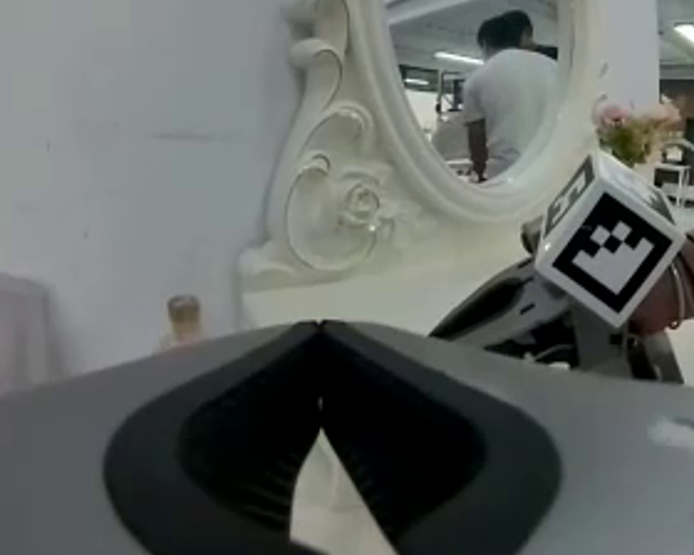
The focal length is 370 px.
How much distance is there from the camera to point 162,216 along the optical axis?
1.173 ft

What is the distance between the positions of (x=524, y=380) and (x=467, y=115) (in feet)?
1.669

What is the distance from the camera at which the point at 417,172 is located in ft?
1.397

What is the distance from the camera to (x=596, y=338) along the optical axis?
0.720 ft

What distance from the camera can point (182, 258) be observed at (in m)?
0.384

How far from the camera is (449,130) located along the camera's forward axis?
0.483 metres

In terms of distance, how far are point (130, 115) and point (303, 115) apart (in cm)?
17.8

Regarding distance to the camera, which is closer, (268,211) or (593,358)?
(593,358)

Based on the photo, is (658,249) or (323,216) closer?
(658,249)

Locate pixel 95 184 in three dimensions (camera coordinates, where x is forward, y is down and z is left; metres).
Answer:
(0.315, -0.076, 0.246)

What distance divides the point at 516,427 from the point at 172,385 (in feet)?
0.223

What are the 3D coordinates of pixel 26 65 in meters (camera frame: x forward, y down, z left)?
(0.238, -0.171, 0.303)

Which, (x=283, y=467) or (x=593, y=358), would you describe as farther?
(x=593, y=358)

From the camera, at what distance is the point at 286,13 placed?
1.055 ft

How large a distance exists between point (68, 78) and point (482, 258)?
1.846 ft

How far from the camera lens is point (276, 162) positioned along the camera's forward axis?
15.30 inches

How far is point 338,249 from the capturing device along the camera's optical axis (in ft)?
1.393

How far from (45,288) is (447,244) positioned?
1.583 feet

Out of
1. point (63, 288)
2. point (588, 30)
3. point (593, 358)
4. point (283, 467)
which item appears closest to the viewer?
point (283, 467)

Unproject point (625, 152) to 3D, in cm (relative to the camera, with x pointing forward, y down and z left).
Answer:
(65.3, -21.5, -58.4)

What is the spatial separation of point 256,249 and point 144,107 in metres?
0.191

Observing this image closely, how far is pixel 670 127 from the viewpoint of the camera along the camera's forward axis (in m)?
0.567

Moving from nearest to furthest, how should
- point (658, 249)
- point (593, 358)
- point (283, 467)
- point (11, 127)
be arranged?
point (283, 467) → point (658, 249) → point (593, 358) → point (11, 127)
